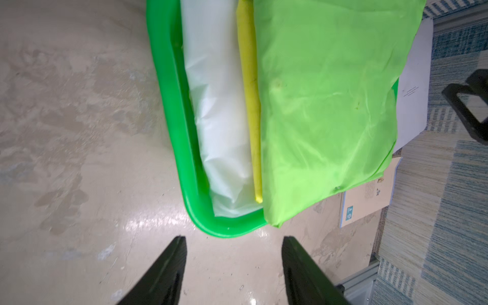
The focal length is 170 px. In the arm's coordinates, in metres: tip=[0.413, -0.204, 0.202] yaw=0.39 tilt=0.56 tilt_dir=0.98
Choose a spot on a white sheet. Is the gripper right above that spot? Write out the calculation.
White sheet: at (218, 105)
Going straight down, the gripper lands at: (197, 187)
Offset right in the image ~ 0.029 m
Offset up in the image ~ 0.078 m
Image right, in the arm's axes = (cos(yaw), sin(yaw)) = (cos(0.39), sin(0.39)) = (0.925, 0.380)
Image up, in the arm's axes = (-sin(yaw), cos(yaw)) = (-0.380, 0.925)
Move = offset right * image right + offset up * image up = 0.029 * (0.925, 0.380) + 0.078 * (-0.380, 0.925) = (-0.003, 0.083) m
Goal = tip + move = (0.413, -0.204) + (-0.003, 0.083) = (0.410, -0.121) m
Distance to move = sqrt((-0.003)**2 + 0.083**2) = 0.083 m
Lined up (within 0.02 m)? 0.083 >= 0.02, so no
